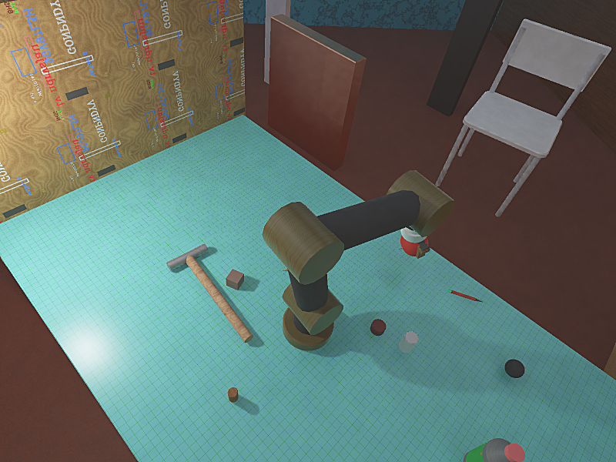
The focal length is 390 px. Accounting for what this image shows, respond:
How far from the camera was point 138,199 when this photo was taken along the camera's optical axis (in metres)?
1.179

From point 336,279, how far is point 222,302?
30.9 centimetres

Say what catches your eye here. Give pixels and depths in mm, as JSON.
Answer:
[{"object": "cube", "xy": [235, 279], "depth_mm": 994}, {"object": "ball", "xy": [514, 368], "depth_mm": 912}, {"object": "cylinder", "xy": [378, 327], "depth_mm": 961}]

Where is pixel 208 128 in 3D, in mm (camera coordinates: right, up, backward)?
(-362, 373, -1421)

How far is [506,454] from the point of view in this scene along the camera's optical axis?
694 millimetres

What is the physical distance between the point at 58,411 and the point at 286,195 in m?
1.112

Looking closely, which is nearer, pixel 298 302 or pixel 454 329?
pixel 298 302

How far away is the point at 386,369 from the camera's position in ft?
3.012

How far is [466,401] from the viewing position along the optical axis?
35.02 inches

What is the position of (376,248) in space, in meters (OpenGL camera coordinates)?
(0.200, -0.051, -1.151)

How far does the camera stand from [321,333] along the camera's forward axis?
923 mm

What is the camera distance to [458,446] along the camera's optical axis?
0.827 m

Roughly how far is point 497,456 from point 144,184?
1137mm

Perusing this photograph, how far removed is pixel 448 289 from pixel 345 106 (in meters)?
1.256

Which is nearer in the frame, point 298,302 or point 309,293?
point 309,293

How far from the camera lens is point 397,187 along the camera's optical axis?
2.543ft

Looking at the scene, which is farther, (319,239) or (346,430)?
(346,430)

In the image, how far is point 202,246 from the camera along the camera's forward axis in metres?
1.060
